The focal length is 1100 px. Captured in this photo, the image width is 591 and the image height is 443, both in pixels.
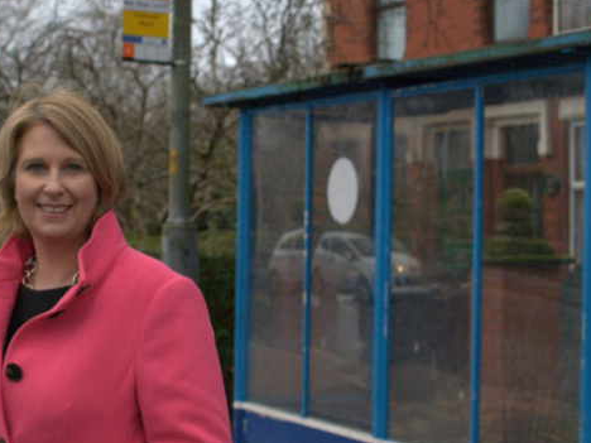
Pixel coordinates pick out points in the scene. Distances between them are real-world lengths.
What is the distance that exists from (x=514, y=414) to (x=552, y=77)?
1546mm

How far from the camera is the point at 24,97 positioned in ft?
8.79

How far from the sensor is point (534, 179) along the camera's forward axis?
5013 millimetres

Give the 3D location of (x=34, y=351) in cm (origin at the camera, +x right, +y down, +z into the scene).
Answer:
(-55, 28, 233)

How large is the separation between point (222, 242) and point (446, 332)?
563 cm

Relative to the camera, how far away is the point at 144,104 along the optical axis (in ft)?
43.2

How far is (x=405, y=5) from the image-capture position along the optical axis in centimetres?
1655

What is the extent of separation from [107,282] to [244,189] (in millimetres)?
4484

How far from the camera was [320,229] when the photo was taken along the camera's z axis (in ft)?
20.7

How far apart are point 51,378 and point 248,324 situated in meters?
4.48

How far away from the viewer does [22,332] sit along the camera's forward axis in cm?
235

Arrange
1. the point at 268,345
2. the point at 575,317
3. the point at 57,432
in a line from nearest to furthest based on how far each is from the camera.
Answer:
the point at 57,432 < the point at 575,317 < the point at 268,345

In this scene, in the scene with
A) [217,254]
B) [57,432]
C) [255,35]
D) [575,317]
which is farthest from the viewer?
[255,35]

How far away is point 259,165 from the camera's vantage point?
6788 mm

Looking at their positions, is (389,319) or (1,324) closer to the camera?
(1,324)

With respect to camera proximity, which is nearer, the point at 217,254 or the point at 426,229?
the point at 426,229

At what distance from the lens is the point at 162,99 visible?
47.3 feet

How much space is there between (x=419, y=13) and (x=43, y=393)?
593 inches

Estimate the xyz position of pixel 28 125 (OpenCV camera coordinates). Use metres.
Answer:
(-0.60, -0.21, 2.44)

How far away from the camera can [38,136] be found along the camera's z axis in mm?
2427

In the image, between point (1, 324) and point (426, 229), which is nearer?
point (1, 324)

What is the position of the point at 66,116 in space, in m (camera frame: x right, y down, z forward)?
(-0.50, -0.23, 2.39)

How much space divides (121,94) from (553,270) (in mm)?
10196
